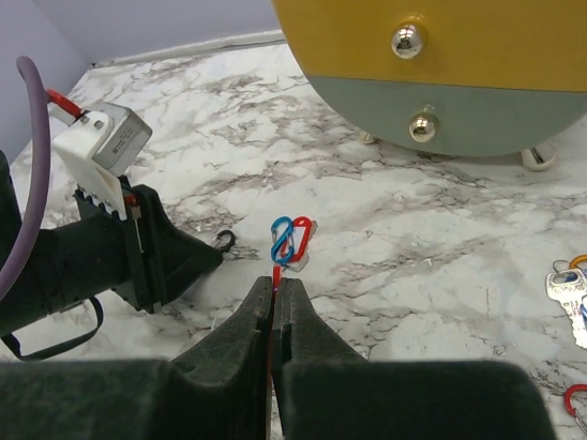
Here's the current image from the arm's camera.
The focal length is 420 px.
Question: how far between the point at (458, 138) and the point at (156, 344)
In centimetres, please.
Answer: 31.5

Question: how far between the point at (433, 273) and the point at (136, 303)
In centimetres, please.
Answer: 23.0

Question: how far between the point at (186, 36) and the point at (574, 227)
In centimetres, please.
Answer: 64.6

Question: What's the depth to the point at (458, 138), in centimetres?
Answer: 33.0

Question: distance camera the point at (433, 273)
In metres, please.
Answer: 0.320

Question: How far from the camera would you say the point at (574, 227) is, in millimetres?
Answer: 299

